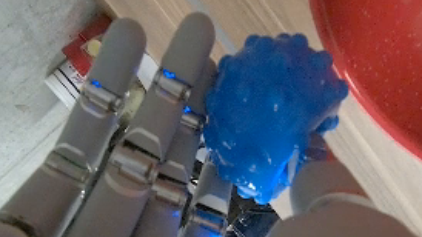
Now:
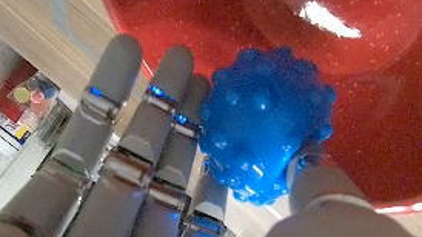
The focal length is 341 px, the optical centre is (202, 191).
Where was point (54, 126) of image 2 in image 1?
hidden
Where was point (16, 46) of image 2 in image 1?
out of view
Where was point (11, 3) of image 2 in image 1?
out of view
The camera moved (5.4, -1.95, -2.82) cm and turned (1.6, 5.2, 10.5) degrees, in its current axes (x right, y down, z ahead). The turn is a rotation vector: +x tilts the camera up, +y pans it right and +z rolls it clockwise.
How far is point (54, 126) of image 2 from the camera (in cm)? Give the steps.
Match in image 1: hidden, so can't triangulate
Depth by eye ≈ 114.0 cm
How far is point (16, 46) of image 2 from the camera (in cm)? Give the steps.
Match in image 1: out of view, so can't triangulate
Depth by eye ≈ 55.6 cm
